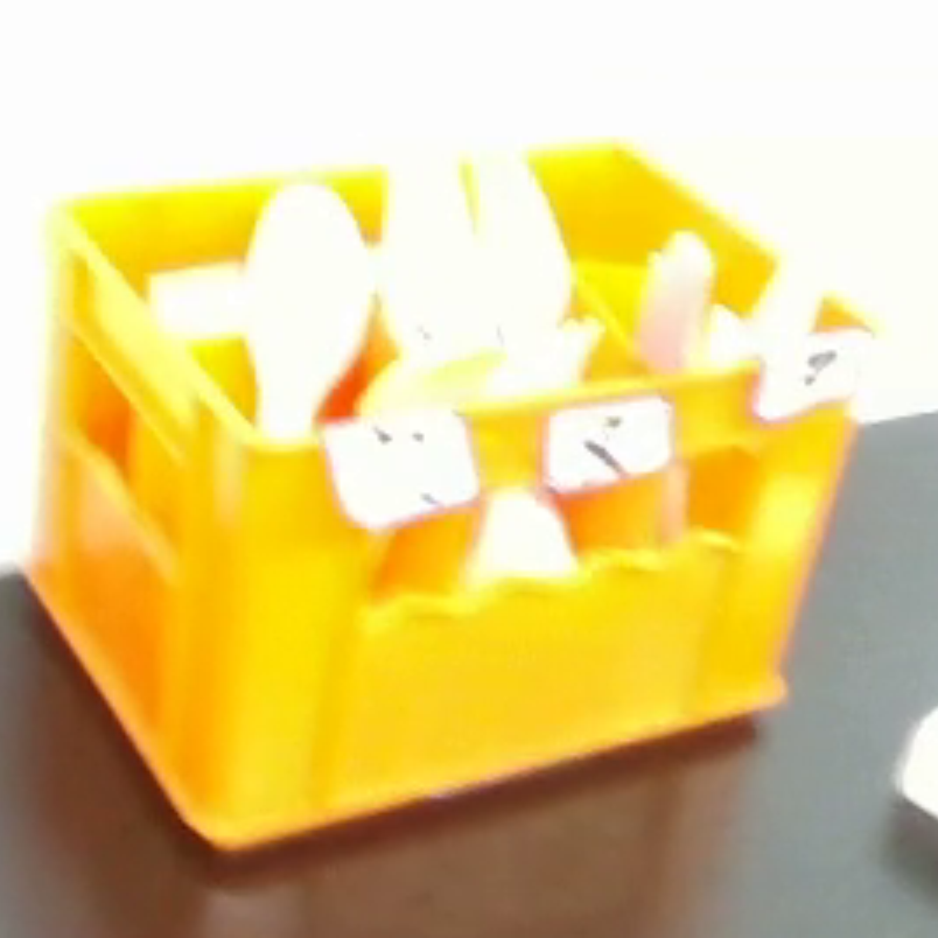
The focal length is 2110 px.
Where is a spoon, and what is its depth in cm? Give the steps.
Position in the image: (306, 267)
Endpoints: (243, 311), (369, 311)
Size in pixels = 369 - 243 = 126 px
Actual size ≈ 3.5 cm
Depth = focal length * actual size / size in pixels = 2110 * 3.5 / 126 = 58.6 cm
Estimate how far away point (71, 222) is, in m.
0.586
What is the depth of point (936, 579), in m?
0.752
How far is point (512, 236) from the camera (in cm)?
60.5
